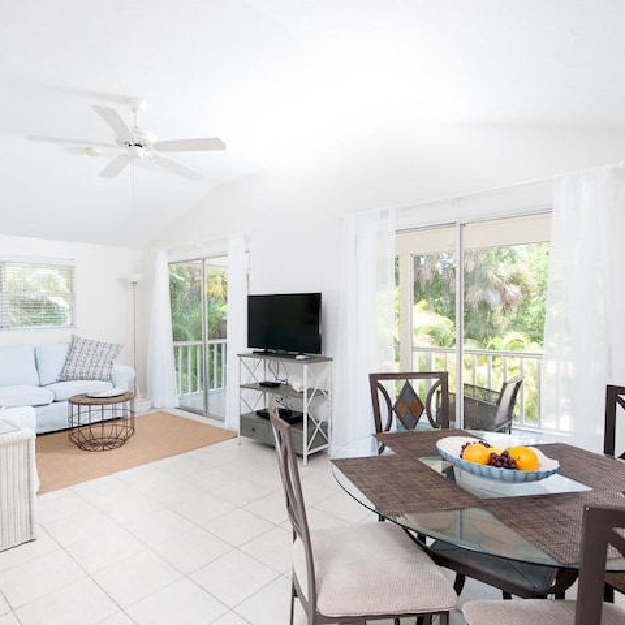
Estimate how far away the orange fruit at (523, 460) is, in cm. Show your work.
Edge pixels: (510, 457), (538, 457)
True size ≈ 10.4 cm
Size in the image = 538 − 510 = 28 px
Focal length ≈ 420 px
Distance = focal length × true size ÷ size in the image = 420 × 10.4 ÷ 28 = 156.0 cm
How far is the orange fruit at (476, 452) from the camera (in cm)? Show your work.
Edge pixels: (461, 453), (491, 453)
True size ≈ 11.5 cm
Size in the image = 491 − 461 = 30 px
Distance = focal length × true size ÷ size in the image = 420 × 11.5 ÷ 30 = 161.0 cm
